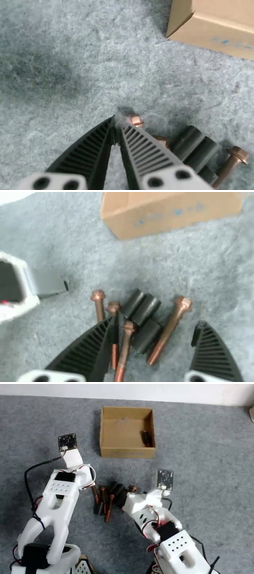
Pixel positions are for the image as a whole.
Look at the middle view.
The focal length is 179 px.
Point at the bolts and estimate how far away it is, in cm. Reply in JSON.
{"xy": [169, 324], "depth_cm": 17.5}
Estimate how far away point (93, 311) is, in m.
0.239
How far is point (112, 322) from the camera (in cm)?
11.6
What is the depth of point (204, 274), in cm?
18.2
